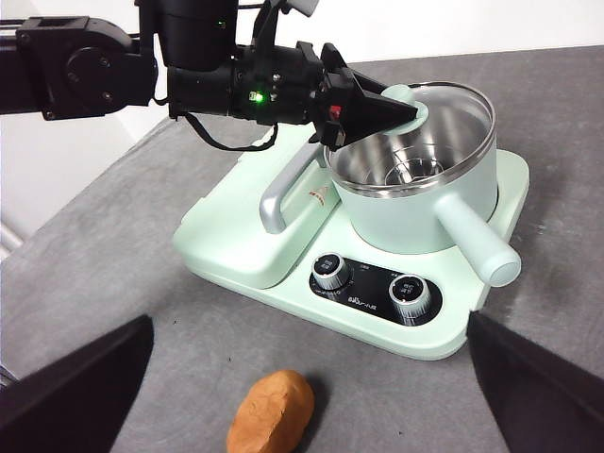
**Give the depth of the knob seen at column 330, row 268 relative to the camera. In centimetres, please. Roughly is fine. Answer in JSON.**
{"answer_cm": 41}

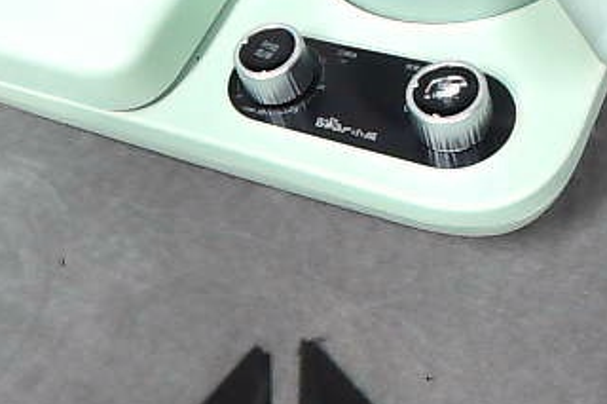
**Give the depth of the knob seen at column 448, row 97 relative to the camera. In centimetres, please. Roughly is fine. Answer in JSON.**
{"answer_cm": 35}

